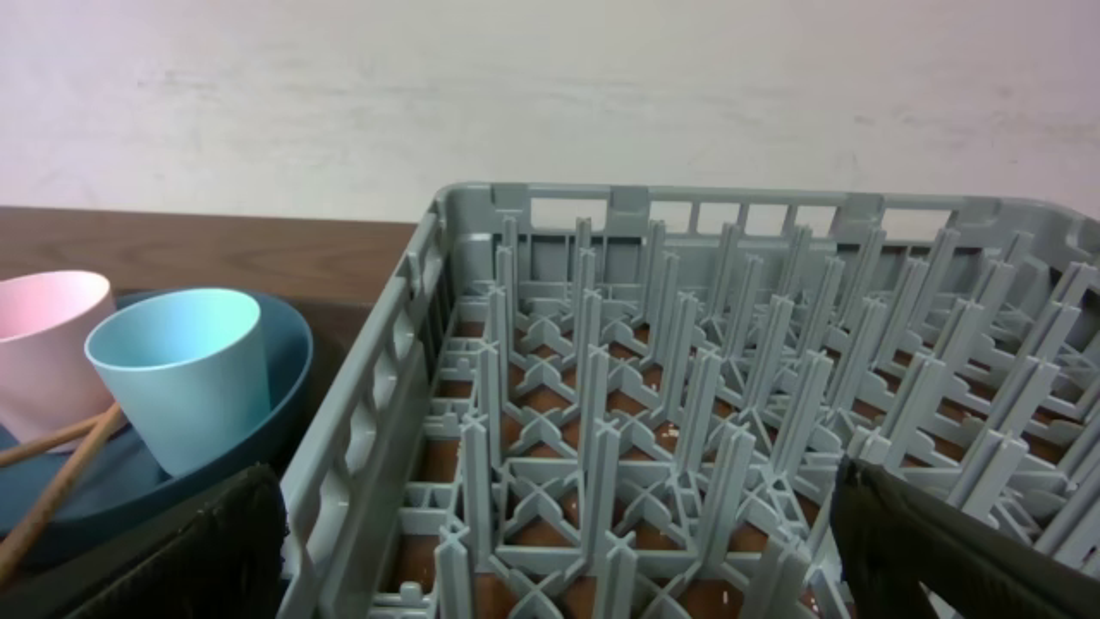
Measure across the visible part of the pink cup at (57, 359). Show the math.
Real size ≈ 8.7 cm
Edge pixels: (57, 272), (57, 429)
Size in the image = 429 − 272 = 157 px
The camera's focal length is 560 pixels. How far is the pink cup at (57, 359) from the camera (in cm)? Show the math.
Distance from the camera = focal length × real size ÷ size in the image = 560 × 8.7 ÷ 157 = 31.0 cm
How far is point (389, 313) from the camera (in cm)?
27.2
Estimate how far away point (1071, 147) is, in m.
0.520
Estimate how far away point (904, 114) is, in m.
0.517
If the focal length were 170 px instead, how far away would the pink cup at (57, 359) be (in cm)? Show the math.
Distance from the camera = focal length × real size ÷ size in the image = 170 × 8.7 ÷ 157 = 9.4 cm
